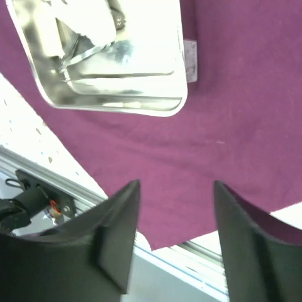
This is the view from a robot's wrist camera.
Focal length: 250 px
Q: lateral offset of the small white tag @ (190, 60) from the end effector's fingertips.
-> 1.3 centimeters right.
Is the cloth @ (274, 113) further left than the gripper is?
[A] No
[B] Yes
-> A
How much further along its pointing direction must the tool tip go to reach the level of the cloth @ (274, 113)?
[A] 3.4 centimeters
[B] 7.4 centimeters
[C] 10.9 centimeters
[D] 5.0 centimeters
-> C
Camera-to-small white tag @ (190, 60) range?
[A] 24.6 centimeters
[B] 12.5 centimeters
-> A
